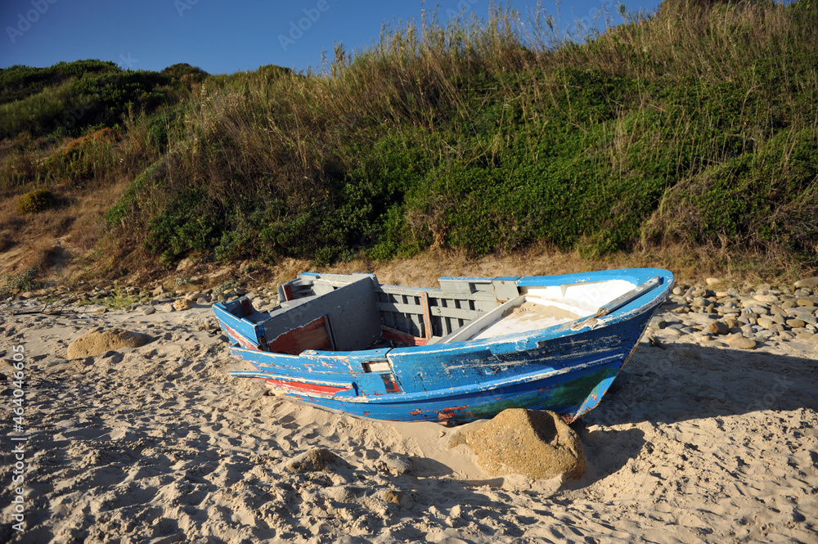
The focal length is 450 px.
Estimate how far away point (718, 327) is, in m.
5.81
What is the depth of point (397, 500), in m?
3.16
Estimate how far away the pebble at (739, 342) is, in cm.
544.7
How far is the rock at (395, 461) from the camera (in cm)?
381.6
